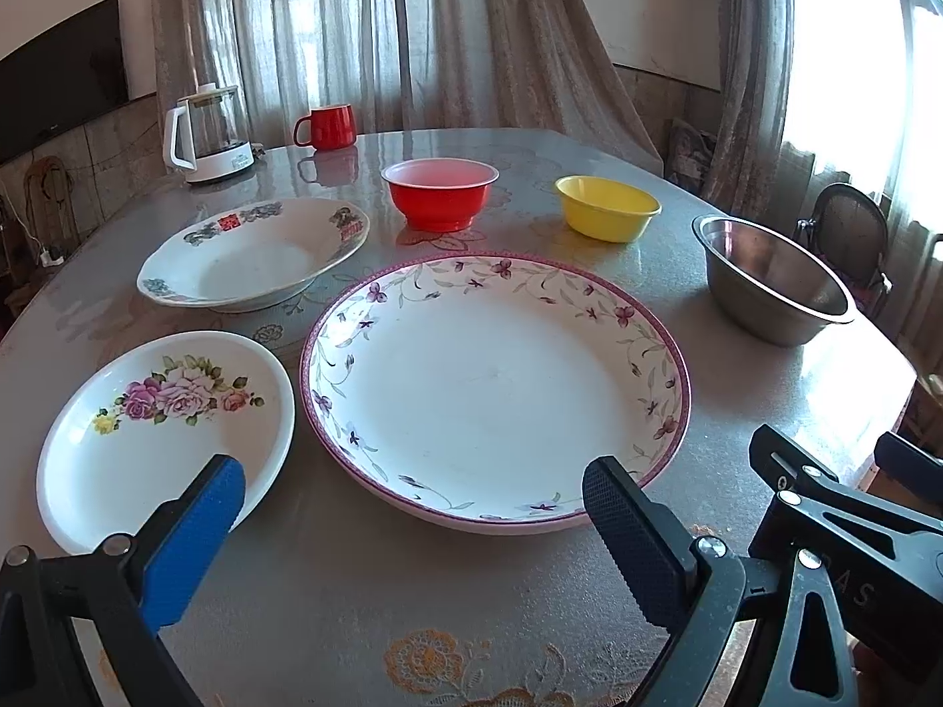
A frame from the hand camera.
Query: need width of the red bowl
In m, please. Leave out the unit.
Result: 0.089
Query: Determine whether the red mug or the table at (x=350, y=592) is closer to the camera.
Result: table
Query: Based on this photo, what's the distance between the table and the small rose plate at (x=164, y=432) (m)? Leave out the unit.
Result: 0.131
